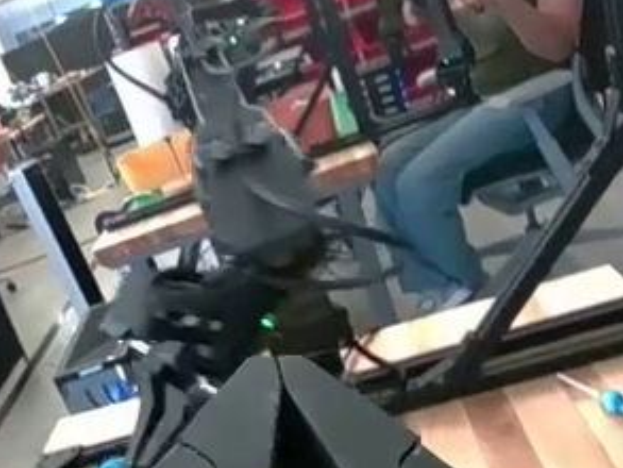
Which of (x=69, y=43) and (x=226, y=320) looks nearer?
(x=226, y=320)

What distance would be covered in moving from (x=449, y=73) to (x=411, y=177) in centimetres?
42.8

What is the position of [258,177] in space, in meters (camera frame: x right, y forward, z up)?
(-0.033, 0.412, 0.033)

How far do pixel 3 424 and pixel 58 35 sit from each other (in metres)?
3.09

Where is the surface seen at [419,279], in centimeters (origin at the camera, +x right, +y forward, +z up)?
(36.9, 248.1, -16.4)

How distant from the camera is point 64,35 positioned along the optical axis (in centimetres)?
495.9

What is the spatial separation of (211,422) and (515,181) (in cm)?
231.1

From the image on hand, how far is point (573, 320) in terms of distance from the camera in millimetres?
787

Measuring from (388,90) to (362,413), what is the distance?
6.588 feet

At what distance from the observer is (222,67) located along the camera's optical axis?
612mm

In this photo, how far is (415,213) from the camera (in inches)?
91.53

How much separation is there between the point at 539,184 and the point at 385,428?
7.585 feet

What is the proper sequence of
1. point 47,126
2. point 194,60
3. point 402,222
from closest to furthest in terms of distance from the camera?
1. point 194,60
2. point 402,222
3. point 47,126

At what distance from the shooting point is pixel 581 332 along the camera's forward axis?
77.1cm

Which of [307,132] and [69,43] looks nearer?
[307,132]

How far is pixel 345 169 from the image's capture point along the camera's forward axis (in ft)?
5.72

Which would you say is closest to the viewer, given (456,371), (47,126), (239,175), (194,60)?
(239,175)

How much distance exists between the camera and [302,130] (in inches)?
76.64

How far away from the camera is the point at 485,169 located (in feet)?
7.50

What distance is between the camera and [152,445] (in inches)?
16.85

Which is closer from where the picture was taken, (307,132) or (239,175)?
(239,175)

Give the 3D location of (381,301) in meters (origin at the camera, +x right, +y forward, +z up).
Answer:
(0.213, 2.221, -0.215)

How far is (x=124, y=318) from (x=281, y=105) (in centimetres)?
169.4
